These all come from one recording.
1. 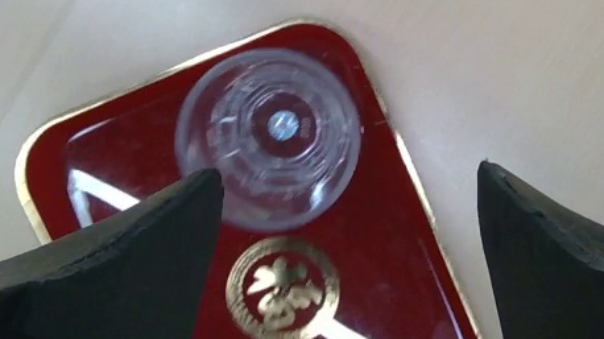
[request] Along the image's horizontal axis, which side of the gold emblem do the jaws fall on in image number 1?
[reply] Right.
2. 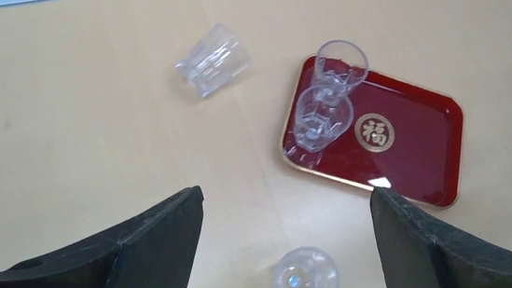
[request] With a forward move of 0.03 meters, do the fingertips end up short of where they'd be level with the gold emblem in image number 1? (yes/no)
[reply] No.
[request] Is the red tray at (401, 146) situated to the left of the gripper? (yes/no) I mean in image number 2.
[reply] No.
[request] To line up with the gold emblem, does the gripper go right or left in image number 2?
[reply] Right.
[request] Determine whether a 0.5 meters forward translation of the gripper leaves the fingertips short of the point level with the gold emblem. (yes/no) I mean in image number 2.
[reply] No.
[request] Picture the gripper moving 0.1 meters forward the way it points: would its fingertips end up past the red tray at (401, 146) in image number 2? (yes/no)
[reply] No.
